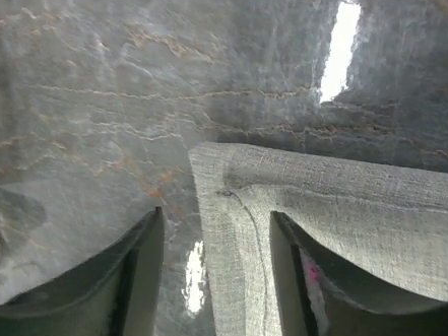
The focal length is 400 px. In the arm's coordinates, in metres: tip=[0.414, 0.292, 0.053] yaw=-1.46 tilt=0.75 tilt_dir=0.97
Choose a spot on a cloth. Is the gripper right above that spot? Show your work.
Cloth: pixel (443, 236)
Where the gripper would land: (246, 198)
Error right in the picture ≈ 0.072 m
Error up in the picture ≈ 0.006 m, after correcting for the viewing angle (in raw pixels, the point is below the landing spot)
Picture right, in the arm's axes = (cos(yaw), sin(yaw)) = (cos(-1.46), sin(-1.46)) = (0.111, -0.994)
Picture up, in the arm's axes = (-sin(yaw), cos(yaw)) = (0.994, 0.111)
Move = error right · picture right + error up · picture up = 0.072 · (0.111, -0.994) + 0.006 · (0.994, 0.111) = (0.014, -0.071) m
Target = tip + move = (0.414, 0.292) + (0.014, -0.071) = (0.428, 0.221) m
Length of the move = √(0.014² + (-0.071)²) = 0.072 m
Lined up (within 0.02 m)? 0.072 ≥ 0.02, so no
